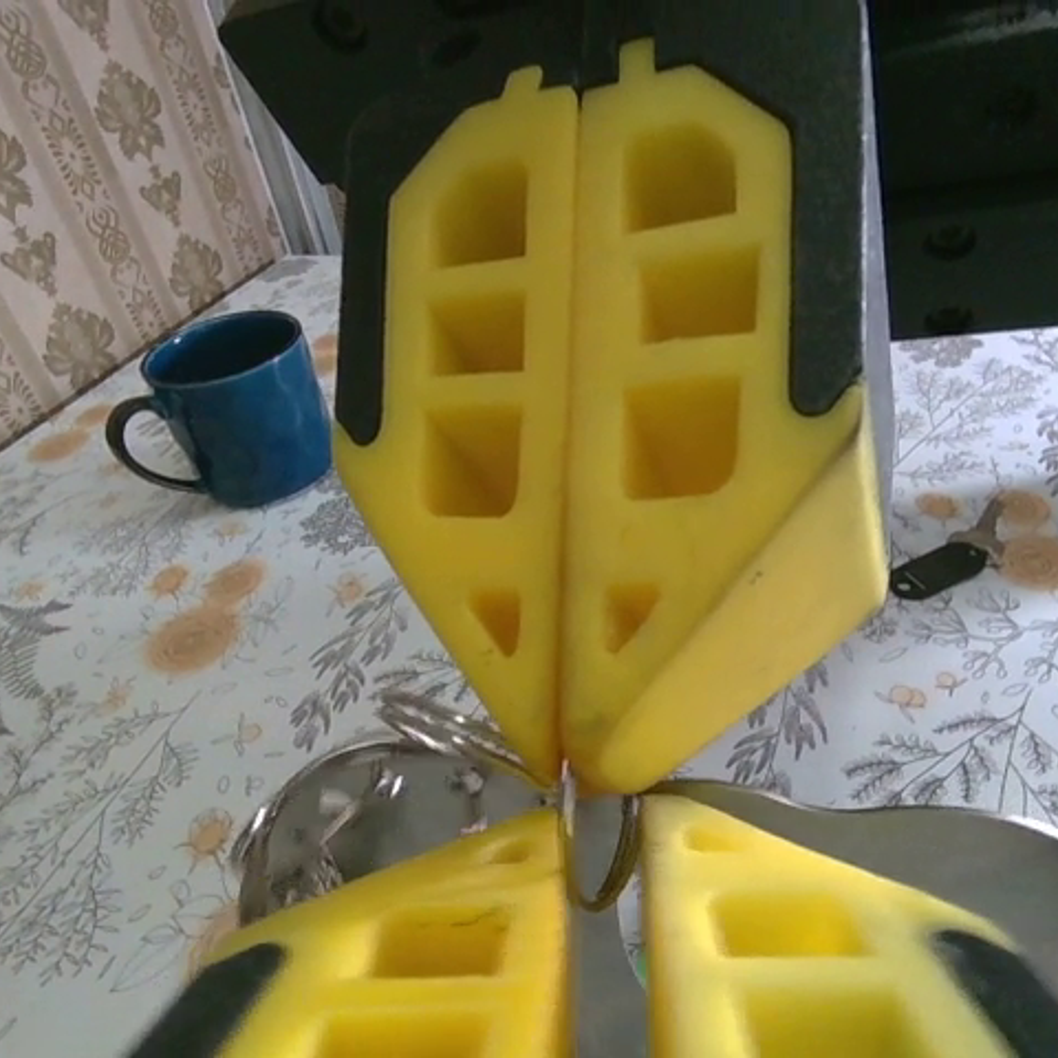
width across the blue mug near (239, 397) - 11.2cm.
